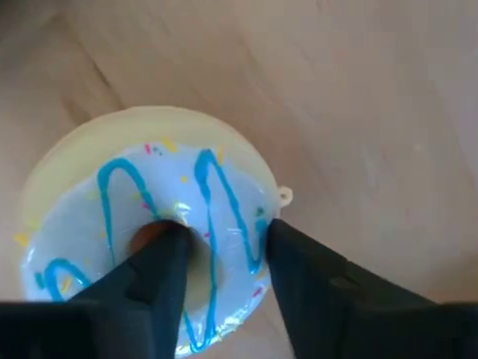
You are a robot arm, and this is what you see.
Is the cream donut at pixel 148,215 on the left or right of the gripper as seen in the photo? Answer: Confirmed: left.
